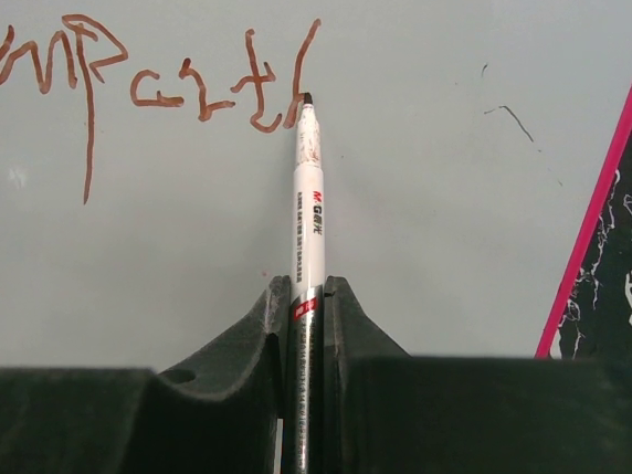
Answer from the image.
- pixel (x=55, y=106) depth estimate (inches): 7.0
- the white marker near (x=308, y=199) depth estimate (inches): 5.8
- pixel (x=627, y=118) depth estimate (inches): 6.9
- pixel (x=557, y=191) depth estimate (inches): 7.4
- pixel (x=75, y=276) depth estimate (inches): 8.2
